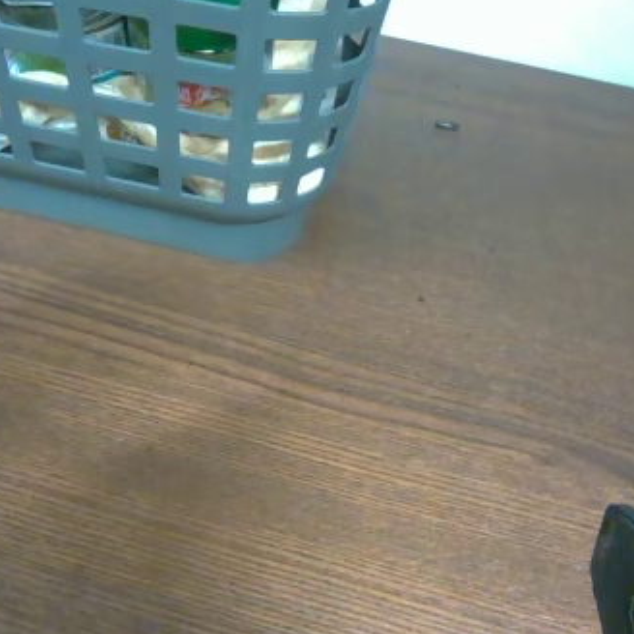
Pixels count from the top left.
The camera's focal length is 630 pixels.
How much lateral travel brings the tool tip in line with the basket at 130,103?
6.4 centimetres left.
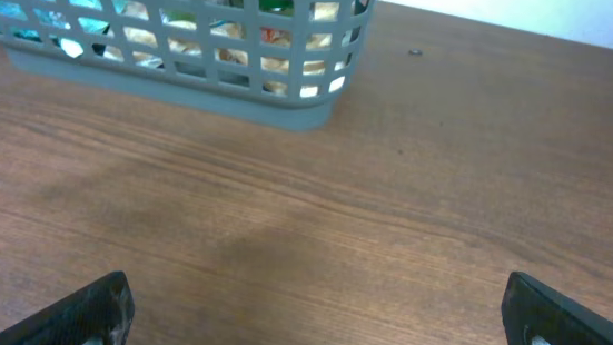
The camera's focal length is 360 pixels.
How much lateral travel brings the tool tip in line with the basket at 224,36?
7.3 centimetres left.
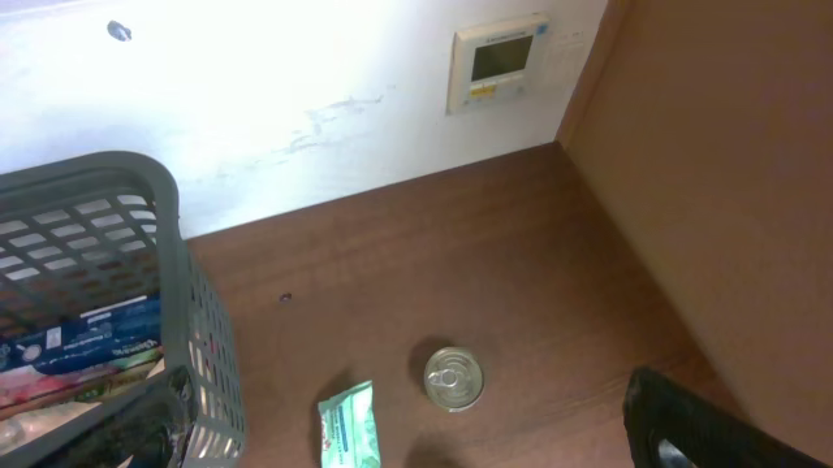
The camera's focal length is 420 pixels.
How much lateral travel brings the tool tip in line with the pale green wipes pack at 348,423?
7.6 centimetres left.
